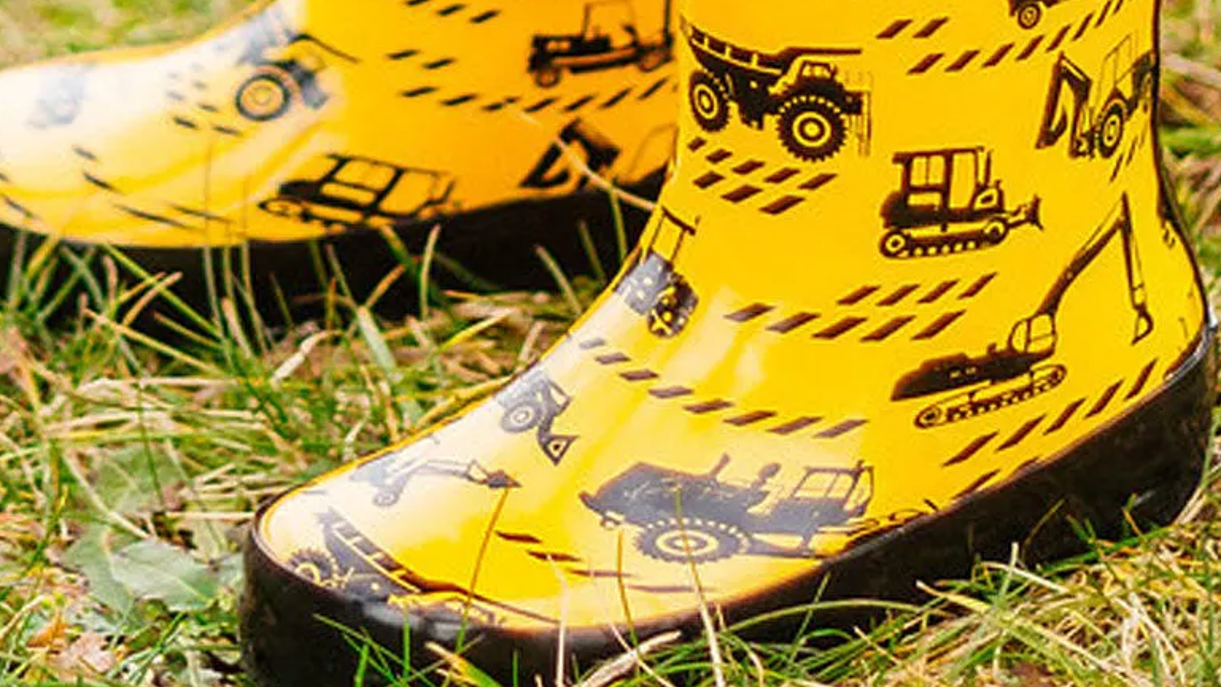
what is distance of the boot's black sole seen at (x=821, y=597) to the camera
Give it in millimeters. Answer: 710
